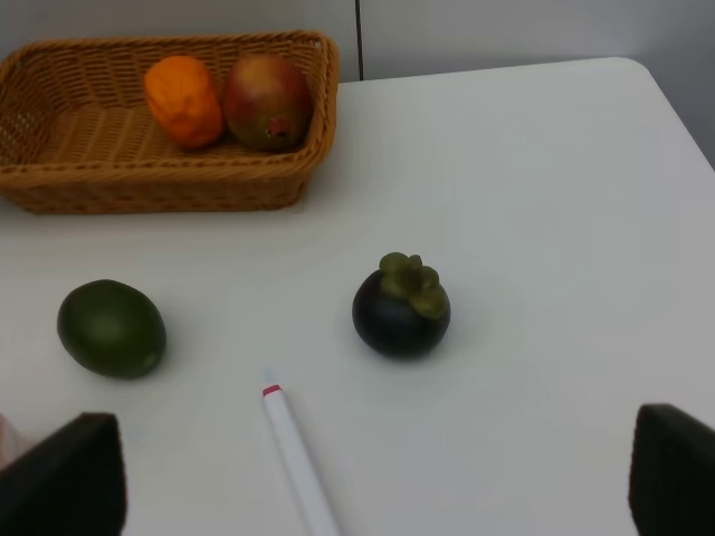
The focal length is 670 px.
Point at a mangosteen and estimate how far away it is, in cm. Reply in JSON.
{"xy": [402, 307], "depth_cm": 40.3}
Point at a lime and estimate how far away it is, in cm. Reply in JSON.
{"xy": [113, 326], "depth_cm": 40.6}
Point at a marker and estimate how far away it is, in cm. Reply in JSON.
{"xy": [297, 446], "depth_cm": 38.7}
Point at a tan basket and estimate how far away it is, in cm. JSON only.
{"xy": [168, 185], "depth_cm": 50.3}
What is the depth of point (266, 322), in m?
0.465
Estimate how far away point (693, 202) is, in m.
0.514
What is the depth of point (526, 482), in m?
0.379
